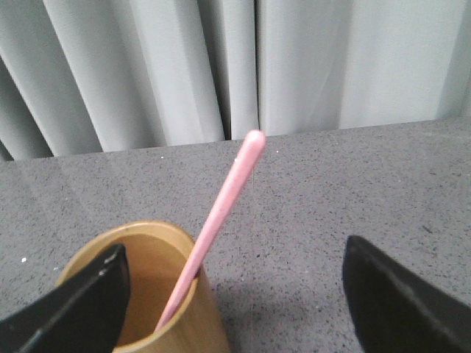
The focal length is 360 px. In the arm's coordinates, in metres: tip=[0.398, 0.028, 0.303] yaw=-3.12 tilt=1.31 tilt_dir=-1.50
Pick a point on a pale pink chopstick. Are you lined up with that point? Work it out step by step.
Pale pink chopstick: at (252, 147)
Spot straight below the gripper: below the image
Error right in the image ~ 0.010 m
Error up in the image ~ 0.034 m
Image right, in the arm's axes = (cos(yaw), sin(yaw)) = (cos(-3.12), sin(-3.12)) = (-1.000, -0.022)
Image up, in the arm's axes = (-sin(yaw), cos(yaw)) = (0.022, -1.000)
Move = error right * image right + error up * image up = 0.010 * (-1.000, -0.022) + 0.034 * (0.022, -1.000) = (-0.009, -0.034) m
New position = tip + move = (0.398, 0.028) + (-0.009, -0.034) = (0.389, -0.006) m
Length of the move = sqrt((-0.009)**2 + (-0.034)**2) = 0.035 m
Lined up (within 0.02 m)? 0.035 >= 0.02, so no
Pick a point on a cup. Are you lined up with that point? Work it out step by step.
Cup: at (159, 246)
Spot straight below the gripper: below the image
Error right in the image ~ -0.064 m
Error up in the image ~ 0.080 m
Image right, in the arm's axes = (cos(yaw), sin(yaw)) = (cos(-3.12), sin(-3.12)) = (-1.000, -0.022)
Image up, in the arm's axes = (-sin(yaw), cos(yaw)) = (0.022, -1.000)
Move = error right * image right + error up * image up = -0.064 * (-1.000, -0.022) + 0.080 * (0.022, -1.000) = (0.066, -0.079) m
New position = tip + move = (0.398, 0.028) + (0.066, -0.079) = (0.464, -0.051) m
Length of the move = sqrt(0.066**2 + (-0.079)**2) = 0.103 m
Lined up (within 0.02 m)? 0.103 >= 0.02, so no
